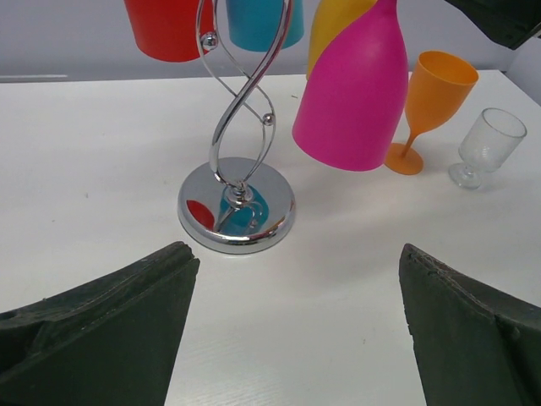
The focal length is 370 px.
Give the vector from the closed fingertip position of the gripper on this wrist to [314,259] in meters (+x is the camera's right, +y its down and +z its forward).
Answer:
(0.044, 0.050, 0.293)

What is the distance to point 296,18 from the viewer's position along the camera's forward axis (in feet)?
1.14

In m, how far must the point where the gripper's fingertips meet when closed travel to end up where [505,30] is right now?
0.24

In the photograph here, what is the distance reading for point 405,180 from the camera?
55.2 cm

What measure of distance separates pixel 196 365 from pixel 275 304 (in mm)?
99

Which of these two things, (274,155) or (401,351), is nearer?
(401,351)

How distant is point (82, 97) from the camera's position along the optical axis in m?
0.58

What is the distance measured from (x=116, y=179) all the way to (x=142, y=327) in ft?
1.37

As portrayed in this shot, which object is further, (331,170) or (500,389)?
(331,170)

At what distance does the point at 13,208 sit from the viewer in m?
0.44

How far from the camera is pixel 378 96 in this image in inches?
9.90

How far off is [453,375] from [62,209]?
46.4cm

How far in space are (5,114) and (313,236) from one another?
1.495 ft

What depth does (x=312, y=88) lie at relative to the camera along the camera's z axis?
0.880ft

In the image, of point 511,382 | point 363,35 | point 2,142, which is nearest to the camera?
point 511,382

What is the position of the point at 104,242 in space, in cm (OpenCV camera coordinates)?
(-18.4, 4.4, 42.8)

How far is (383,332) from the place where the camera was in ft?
1.28

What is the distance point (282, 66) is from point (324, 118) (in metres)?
0.49

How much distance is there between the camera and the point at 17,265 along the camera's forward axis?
400mm

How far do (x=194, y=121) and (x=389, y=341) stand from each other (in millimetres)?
418

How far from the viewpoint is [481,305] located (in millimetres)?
78

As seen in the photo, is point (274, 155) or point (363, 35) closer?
point (363, 35)

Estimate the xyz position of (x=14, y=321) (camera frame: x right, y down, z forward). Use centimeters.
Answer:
(-4.8, 2.2, 7.3)

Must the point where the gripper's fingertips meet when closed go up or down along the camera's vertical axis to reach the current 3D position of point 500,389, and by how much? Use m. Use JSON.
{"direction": "down", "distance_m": 0.017}

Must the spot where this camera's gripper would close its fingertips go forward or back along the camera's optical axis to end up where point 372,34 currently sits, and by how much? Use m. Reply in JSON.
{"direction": "forward", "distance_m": 0.091}

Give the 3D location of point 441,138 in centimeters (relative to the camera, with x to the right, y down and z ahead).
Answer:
(31.1, -11.8, 63.8)

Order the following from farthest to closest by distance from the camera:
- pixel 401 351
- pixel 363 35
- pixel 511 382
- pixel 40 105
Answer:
1. pixel 40 105
2. pixel 401 351
3. pixel 363 35
4. pixel 511 382
